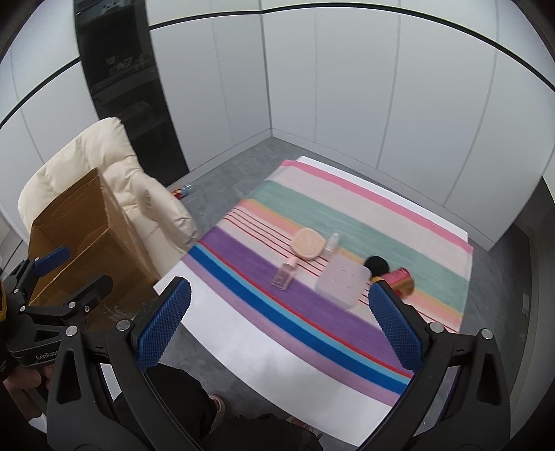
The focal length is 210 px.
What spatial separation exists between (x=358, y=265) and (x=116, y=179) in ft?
2.37

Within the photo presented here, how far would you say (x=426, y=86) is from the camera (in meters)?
0.66

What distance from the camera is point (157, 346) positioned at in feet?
0.21

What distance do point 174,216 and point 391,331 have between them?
0.45 m

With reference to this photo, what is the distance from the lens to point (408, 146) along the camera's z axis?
0.94 m

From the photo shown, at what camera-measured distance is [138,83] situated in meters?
0.73

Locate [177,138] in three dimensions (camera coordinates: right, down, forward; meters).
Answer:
(-0.595, -0.471, 1.094)

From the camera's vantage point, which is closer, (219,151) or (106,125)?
(106,125)

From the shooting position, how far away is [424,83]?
65.5 centimetres

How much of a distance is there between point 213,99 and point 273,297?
1.22m

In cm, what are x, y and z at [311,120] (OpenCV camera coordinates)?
(22.1, -64.9, 130.3)

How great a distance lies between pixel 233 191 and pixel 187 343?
0.87 metres

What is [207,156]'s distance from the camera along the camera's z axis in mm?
1331

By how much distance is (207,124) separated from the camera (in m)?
1.20

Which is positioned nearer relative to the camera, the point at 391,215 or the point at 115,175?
the point at 391,215

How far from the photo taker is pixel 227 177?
4.422 feet

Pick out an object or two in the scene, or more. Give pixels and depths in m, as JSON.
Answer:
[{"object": "striped cloth", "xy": [346, 215], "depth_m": 0.468}]

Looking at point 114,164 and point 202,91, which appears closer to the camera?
point 114,164
